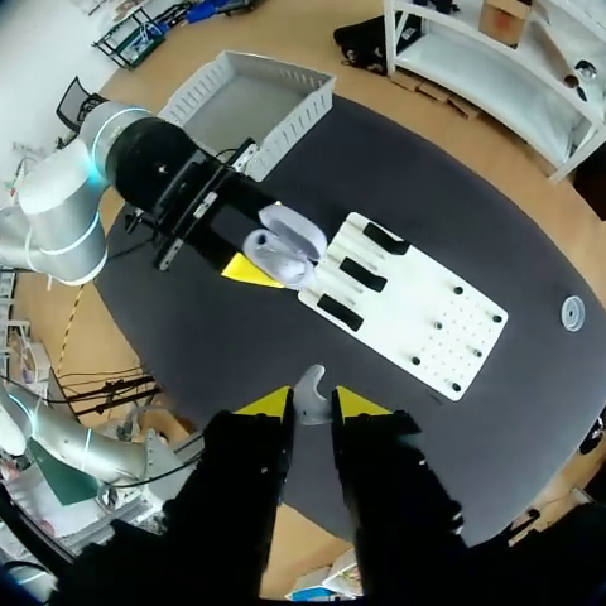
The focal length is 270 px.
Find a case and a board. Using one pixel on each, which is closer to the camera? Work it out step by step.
Case: at (287, 249), depth ≈ 16.4 cm
Board: at (421, 331), depth ≈ 36.4 cm
Comparison: 16.4 < 36.4
Closer: case
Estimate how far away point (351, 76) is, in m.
1.221
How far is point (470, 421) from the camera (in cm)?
34.5
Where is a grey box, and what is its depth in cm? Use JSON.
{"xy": [284, 73], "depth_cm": 39.9}
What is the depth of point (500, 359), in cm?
34.3
